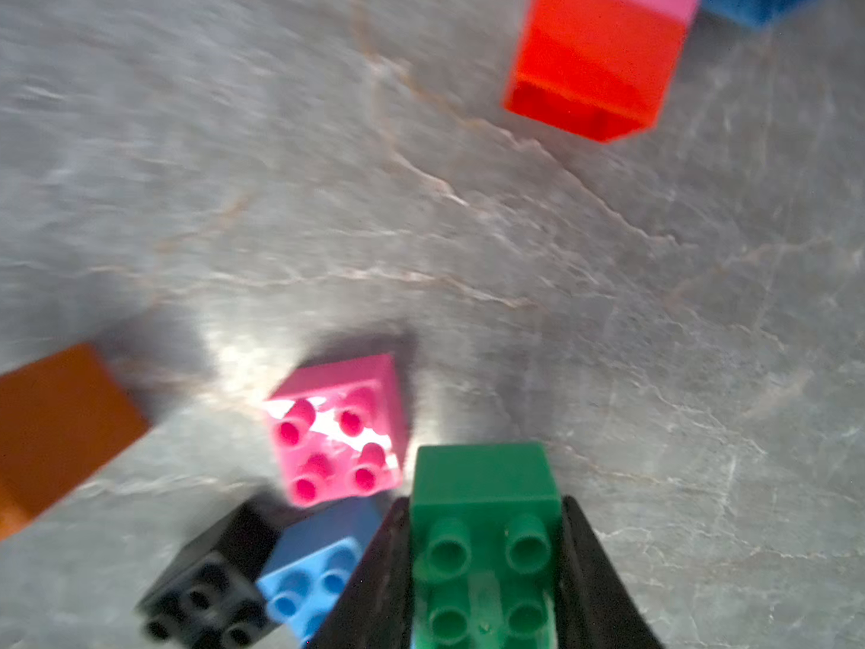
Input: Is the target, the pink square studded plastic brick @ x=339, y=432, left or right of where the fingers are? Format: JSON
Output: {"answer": "left"}
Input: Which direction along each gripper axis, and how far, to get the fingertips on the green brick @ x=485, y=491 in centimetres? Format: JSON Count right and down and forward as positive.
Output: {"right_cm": 0.1, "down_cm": -2.2, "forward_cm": -0.9}
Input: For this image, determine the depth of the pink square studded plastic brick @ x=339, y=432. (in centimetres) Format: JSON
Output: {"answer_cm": 10.6}
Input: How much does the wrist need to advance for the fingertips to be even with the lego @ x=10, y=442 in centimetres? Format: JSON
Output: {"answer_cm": 0.7}
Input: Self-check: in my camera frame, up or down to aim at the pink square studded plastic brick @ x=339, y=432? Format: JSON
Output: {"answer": "up"}
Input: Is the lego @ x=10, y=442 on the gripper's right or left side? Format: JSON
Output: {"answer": "left"}
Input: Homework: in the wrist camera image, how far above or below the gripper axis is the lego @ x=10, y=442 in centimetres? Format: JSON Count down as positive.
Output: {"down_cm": -1.7}
